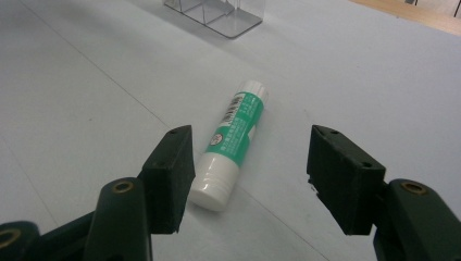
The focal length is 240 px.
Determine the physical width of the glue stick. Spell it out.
two centimetres
